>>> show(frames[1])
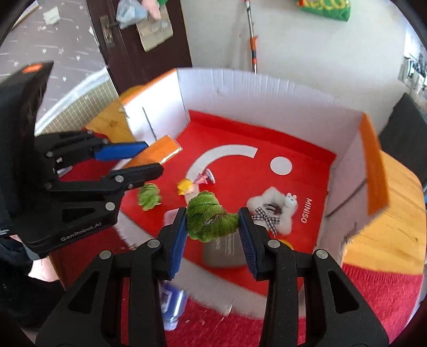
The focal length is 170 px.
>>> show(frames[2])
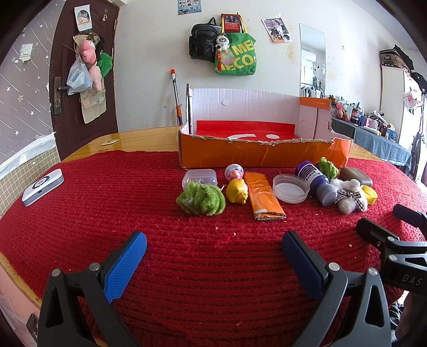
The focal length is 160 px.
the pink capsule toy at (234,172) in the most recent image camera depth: 17 centimetres
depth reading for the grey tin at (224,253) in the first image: 14 centimetres
